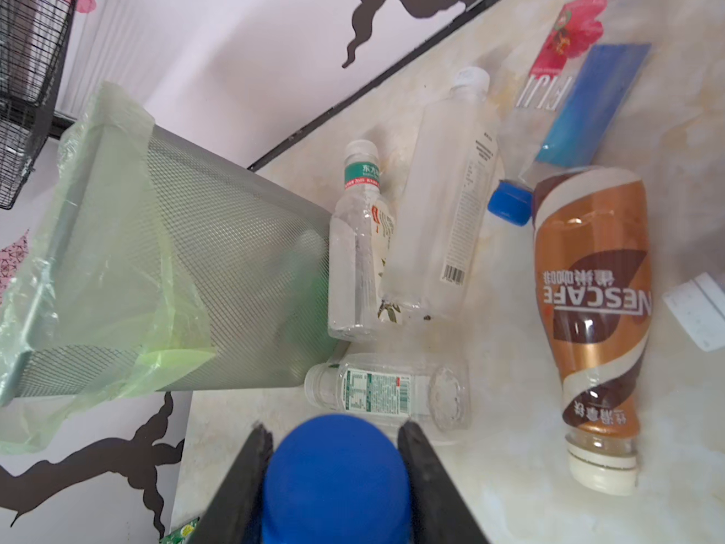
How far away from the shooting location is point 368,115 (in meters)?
0.479

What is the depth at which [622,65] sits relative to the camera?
0.248 metres

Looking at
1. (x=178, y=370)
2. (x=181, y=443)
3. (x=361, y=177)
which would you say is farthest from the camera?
(x=181, y=443)

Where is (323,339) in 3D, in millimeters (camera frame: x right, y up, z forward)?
(-43, -64, 396)

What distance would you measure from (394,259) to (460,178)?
0.083 metres

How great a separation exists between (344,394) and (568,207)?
0.220 metres

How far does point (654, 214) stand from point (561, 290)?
0.087 metres

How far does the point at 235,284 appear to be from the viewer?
308mm

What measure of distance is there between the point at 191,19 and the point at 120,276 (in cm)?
38.3

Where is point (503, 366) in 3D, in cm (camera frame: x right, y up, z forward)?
(10.5, -6.5, 29.7)

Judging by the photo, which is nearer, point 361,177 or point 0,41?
point 361,177

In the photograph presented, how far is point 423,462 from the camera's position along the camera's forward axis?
8.2cm

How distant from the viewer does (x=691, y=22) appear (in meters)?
0.247

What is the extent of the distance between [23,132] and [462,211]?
0.747 meters

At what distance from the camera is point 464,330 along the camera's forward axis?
327mm

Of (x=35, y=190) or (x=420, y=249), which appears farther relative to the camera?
(x=35, y=190)

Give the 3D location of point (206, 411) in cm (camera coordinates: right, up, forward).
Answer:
(-27.0, -22.2, 64.4)

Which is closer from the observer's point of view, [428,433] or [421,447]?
[421,447]

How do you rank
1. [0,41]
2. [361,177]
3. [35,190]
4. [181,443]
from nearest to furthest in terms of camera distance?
[361,177]
[0,41]
[35,190]
[181,443]

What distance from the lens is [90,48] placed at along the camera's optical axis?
19.10 inches

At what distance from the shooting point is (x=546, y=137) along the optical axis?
0.255 metres

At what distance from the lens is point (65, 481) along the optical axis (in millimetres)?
610
